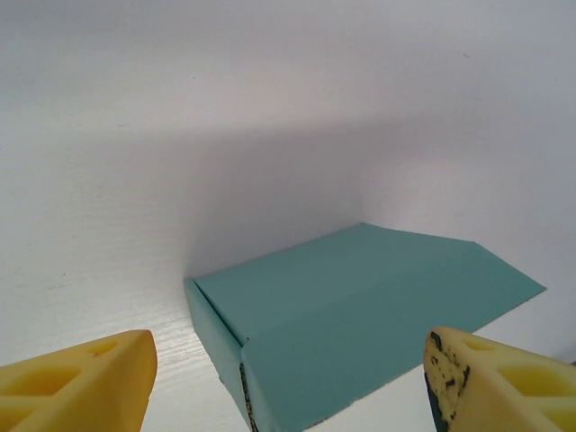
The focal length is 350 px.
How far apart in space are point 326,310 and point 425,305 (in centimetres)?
5.0

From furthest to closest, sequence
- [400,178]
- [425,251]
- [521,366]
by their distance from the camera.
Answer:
[400,178] > [425,251] > [521,366]

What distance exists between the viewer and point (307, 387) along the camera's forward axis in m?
0.133

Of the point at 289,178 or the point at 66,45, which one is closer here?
the point at 66,45

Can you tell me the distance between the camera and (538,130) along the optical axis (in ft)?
1.273

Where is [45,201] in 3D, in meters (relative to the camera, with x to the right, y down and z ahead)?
(-0.126, -0.008, 0.185)

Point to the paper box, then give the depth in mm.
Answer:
(360, 307), 171 mm

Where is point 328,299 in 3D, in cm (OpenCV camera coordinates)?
(2.2, 4.2, 17.8)

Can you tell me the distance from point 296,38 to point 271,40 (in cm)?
1.9

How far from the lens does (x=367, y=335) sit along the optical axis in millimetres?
156

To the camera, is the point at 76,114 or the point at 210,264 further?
the point at 210,264

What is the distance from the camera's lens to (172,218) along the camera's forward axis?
0.217 metres

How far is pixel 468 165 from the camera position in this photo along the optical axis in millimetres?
341

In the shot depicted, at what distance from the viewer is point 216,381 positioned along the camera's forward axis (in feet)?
0.813

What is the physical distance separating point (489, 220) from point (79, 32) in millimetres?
386

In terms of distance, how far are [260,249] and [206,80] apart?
116mm

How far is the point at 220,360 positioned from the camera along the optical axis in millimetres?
186

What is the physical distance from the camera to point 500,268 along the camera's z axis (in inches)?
7.88
